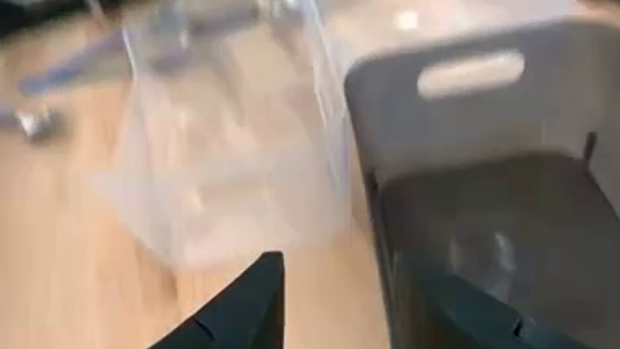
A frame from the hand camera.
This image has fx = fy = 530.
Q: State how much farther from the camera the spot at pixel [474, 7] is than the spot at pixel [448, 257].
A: 186 millimetres
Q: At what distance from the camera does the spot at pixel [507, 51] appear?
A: 284 millimetres
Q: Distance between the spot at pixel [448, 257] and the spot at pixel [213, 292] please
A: 130 millimetres
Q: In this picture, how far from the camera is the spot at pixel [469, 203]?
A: 304 millimetres
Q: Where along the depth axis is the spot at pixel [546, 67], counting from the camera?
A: 286 millimetres
